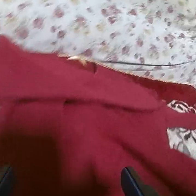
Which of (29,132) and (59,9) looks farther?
(59,9)

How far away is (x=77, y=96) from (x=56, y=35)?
0.236 m

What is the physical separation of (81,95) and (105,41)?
26.3 cm

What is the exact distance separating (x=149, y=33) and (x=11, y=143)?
531 millimetres

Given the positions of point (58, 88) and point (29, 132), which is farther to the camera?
point (58, 88)

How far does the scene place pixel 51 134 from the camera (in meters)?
0.203

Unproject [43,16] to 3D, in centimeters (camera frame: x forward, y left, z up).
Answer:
(38.7, 12.8, 21.7)

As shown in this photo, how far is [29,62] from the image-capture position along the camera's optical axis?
257mm

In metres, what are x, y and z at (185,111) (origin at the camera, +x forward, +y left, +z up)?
(0.497, -0.286, -0.031)

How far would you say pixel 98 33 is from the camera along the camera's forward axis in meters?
0.456

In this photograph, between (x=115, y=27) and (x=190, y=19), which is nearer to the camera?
(x=115, y=27)

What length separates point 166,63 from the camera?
57.6 centimetres

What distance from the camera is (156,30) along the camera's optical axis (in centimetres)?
55.3

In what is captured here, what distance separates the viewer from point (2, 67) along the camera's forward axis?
227mm

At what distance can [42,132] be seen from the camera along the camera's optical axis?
0.659 feet

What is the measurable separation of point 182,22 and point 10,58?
65.5 cm

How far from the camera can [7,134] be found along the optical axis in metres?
0.180

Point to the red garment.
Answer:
(70, 117)
